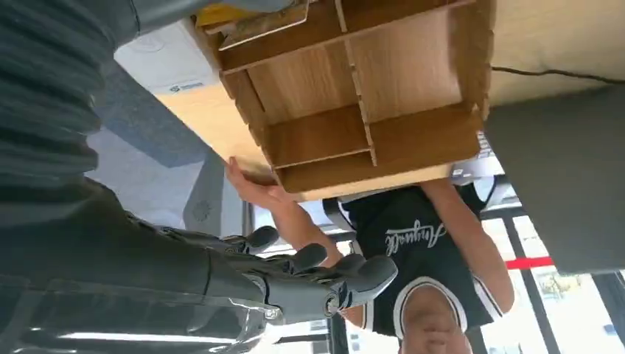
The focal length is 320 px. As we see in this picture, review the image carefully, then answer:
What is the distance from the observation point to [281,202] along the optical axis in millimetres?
595

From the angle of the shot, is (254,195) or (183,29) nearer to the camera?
(183,29)

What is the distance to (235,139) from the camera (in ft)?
1.665

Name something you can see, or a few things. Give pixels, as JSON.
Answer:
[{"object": "box", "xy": [368, 95]}]

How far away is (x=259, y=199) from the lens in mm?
586

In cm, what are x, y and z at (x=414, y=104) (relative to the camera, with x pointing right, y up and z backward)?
(10.4, 7.6, -32.5)

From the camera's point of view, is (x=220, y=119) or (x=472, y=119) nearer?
(x=472, y=119)

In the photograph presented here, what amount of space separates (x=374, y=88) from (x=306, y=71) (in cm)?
6.8

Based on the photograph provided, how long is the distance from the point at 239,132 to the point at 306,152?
0.209m

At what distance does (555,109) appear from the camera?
17.51 inches

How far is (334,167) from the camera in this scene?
332 mm

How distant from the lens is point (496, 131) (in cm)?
44.9

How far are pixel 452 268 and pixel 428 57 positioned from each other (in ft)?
2.236

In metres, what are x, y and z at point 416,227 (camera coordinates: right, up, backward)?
(0.297, -0.139, -0.916)

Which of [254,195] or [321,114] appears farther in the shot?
[254,195]

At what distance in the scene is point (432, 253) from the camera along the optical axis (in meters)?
0.867

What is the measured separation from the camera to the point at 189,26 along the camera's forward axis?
0.898 feet

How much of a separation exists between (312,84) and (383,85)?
0.229 ft
